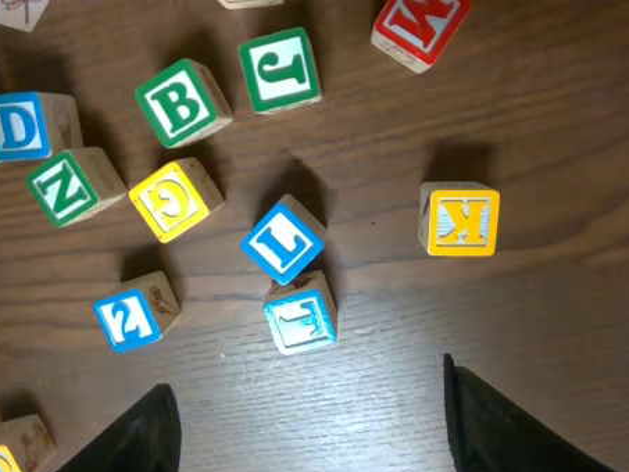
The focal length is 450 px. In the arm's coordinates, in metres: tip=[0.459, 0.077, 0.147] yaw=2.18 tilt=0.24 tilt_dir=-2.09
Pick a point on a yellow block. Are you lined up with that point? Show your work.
Yellow block: pixel (178, 196)
Going straight down, the gripper lands at: (329, 253)
Offset right in the picture ~ -0.069 m
Offset up in the picture ~ 0.034 m
Picture right, in the arm's axes = (cos(yaw), sin(yaw)) = (cos(2.18), sin(2.18)) = (-0.572, 0.820)
Picture up, in the arm's axes = (-sin(yaw), cos(yaw)) = (-0.820, -0.572)
Move = offset right * picture right + offset up * picture up = -0.069 * (-0.572, 0.820) + 0.034 * (-0.820, -0.572) = (0.012, -0.076) m
Target = tip + move = (0.459, 0.077) + (0.012, -0.076) = (0.471, 0.001) m
Length of the move = sqrt(0.012**2 + (-0.076)**2) = 0.077 m
Lined up (within 0.02 m)? 0.077 >= 0.02, so no
